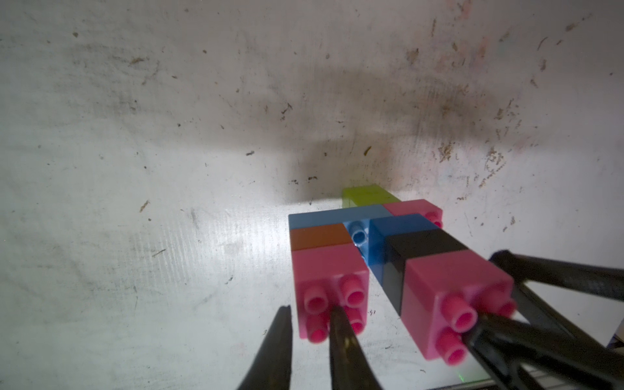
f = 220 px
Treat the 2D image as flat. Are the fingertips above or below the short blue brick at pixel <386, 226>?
Below.

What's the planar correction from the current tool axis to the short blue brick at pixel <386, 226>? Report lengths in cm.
right by 4.1 / up by 2.1

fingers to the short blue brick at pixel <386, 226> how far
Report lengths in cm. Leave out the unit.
5.8

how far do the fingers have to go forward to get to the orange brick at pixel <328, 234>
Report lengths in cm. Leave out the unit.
3.2

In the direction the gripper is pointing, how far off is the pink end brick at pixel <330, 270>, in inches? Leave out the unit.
0.2

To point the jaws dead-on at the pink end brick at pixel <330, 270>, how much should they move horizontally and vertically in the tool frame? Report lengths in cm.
right by 0.8 / up by 2.1

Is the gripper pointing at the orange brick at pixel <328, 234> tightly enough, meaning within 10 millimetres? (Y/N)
N.

